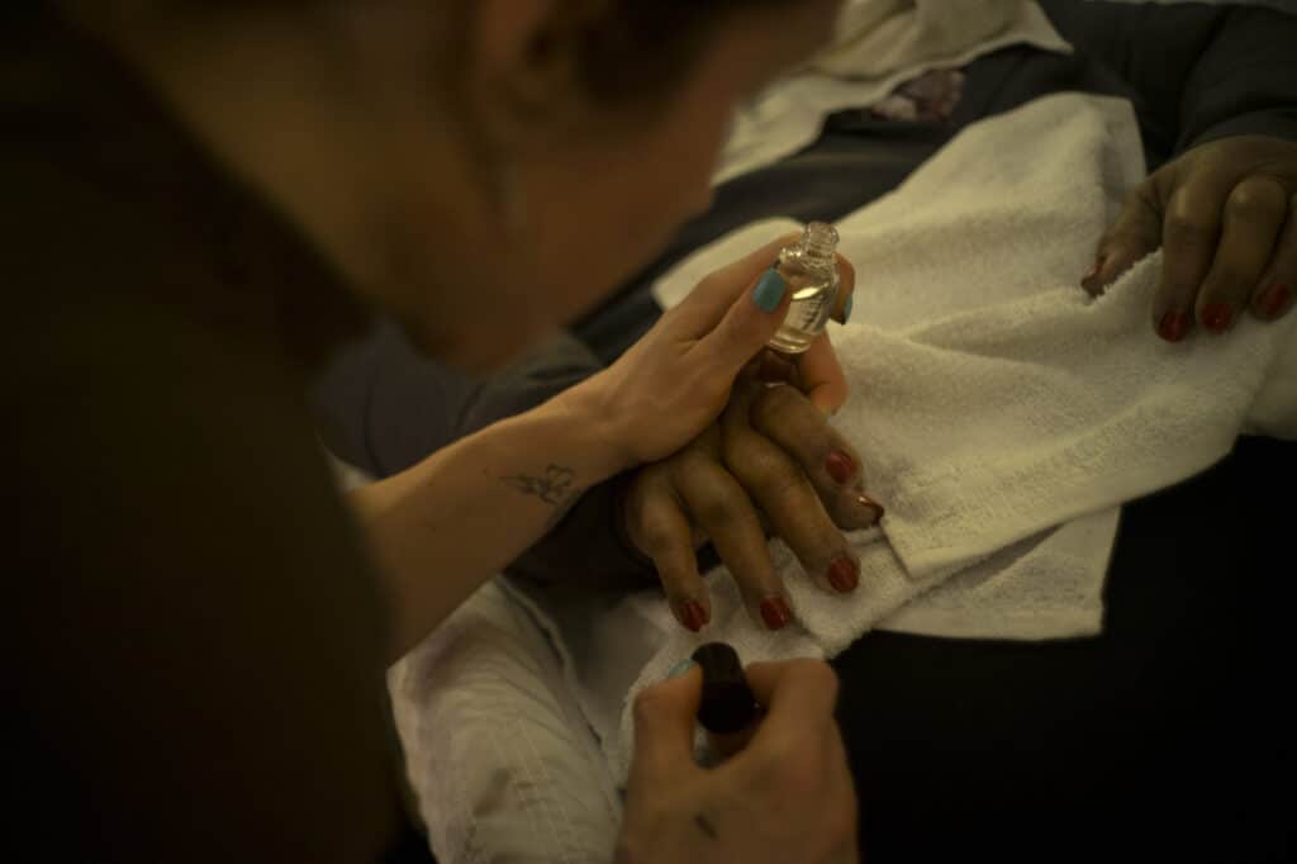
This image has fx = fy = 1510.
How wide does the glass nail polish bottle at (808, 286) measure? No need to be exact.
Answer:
3 centimetres
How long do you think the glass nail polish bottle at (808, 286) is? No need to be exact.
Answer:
6 centimetres
